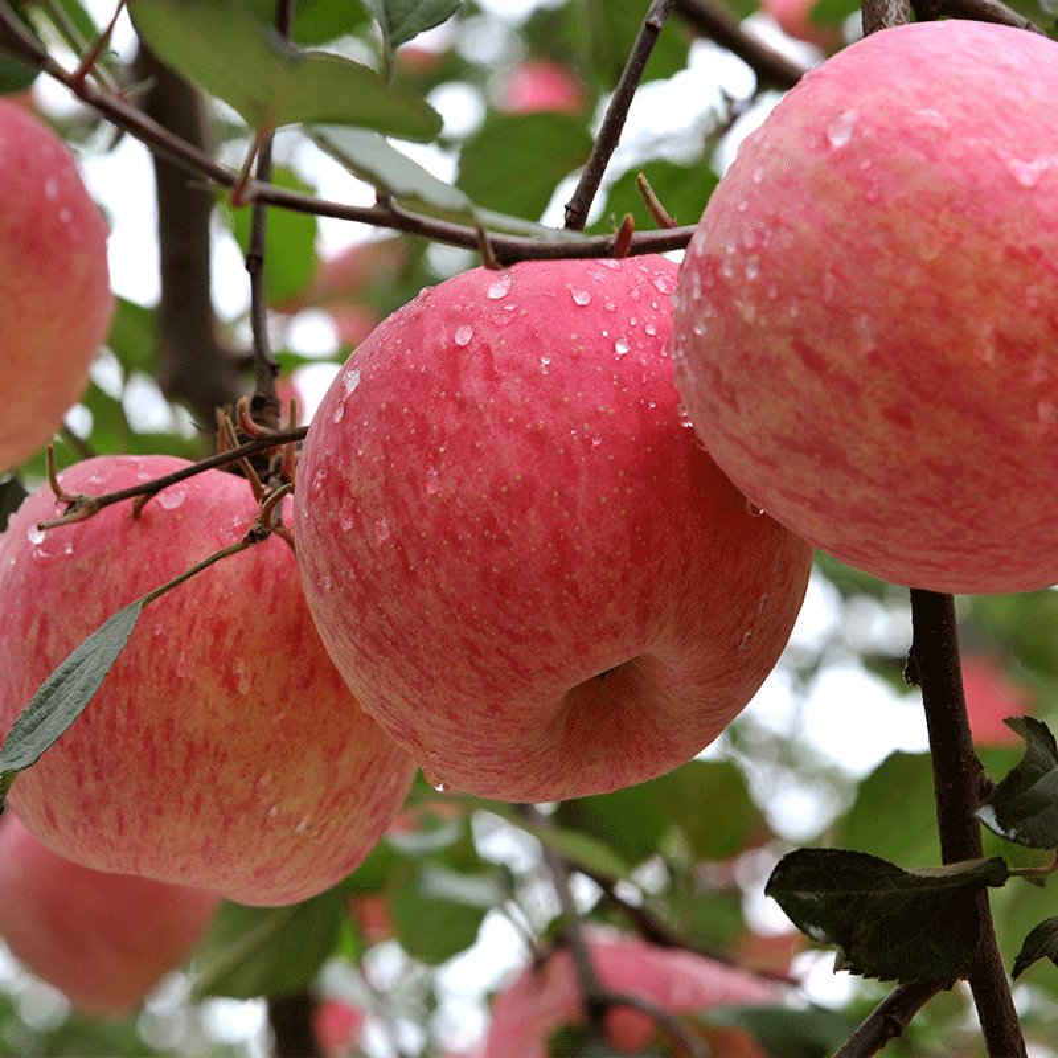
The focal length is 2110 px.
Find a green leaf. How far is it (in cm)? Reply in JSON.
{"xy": [884, 910], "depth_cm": 35.2}
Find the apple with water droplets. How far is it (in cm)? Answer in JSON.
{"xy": [536, 538], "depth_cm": 33.1}
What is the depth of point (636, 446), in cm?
33.6
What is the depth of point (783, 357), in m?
0.303
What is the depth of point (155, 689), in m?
0.383
